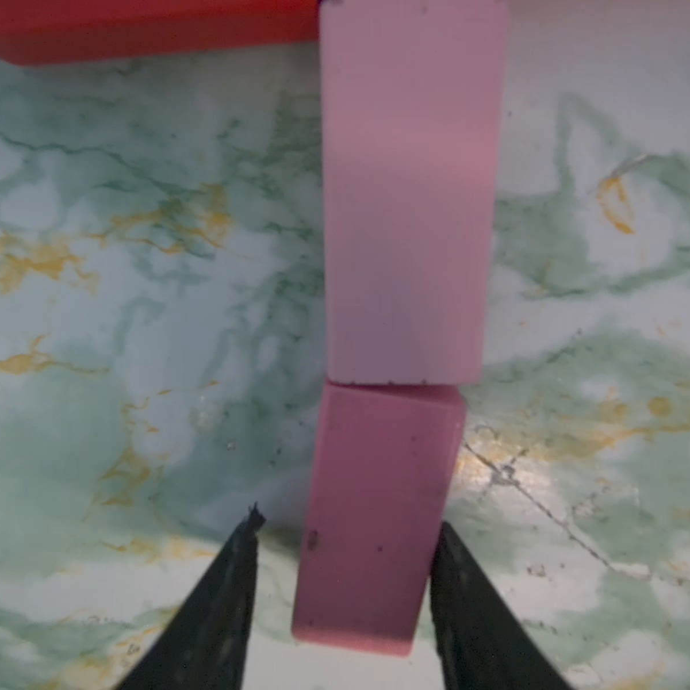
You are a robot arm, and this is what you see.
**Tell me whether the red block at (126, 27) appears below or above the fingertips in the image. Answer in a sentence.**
The red block at (126, 27) appears above the fingertips in the image.

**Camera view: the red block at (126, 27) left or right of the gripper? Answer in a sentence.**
I'd say left.

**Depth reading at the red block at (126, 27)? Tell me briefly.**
Roughly 0.06 meters from the viewpoint.

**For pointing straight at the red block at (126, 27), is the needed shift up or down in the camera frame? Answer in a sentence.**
Camera frame says up.

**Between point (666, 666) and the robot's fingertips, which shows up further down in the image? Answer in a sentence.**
Point (666, 666) is further down in the image.

